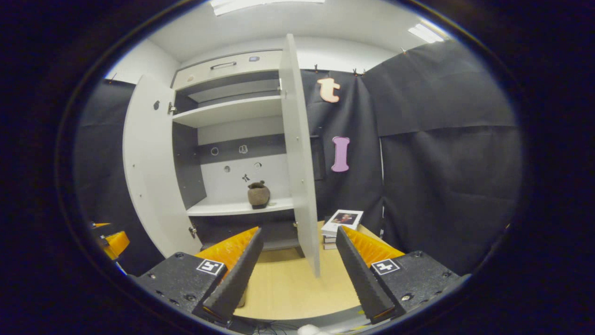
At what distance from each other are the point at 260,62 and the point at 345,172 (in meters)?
1.004

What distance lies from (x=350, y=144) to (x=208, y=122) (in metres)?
1.006

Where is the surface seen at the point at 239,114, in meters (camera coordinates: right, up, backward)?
(-0.271, 0.282, -0.621)

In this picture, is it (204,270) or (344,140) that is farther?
(344,140)

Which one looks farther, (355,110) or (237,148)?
(355,110)

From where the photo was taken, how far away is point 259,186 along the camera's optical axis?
24.64 inches

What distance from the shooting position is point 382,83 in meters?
0.896

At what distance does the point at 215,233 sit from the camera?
606 mm

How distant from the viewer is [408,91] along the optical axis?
2.213 feet

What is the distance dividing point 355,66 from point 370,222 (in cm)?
174.2

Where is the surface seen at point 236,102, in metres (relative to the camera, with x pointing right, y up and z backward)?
(-0.225, 0.275, -0.473)

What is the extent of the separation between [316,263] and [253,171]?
61.4 centimetres

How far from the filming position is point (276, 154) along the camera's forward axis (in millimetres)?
804

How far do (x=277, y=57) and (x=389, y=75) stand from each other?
2.954 ft

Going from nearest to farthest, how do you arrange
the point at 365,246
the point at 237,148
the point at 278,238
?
the point at 365,246 → the point at 278,238 → the point at 237,148

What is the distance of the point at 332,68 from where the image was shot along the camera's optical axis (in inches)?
43.36

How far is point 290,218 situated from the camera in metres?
0.789

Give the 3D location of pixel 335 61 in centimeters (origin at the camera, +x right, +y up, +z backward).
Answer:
(37.3, 120.0, -109.8)

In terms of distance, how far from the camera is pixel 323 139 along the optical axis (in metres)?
1.098

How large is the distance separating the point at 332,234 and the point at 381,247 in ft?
2.319

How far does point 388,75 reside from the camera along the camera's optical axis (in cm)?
80.1

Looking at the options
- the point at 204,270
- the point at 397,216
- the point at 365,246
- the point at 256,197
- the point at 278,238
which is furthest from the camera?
the point at 397,216

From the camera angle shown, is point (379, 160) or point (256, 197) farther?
point (379, 160)
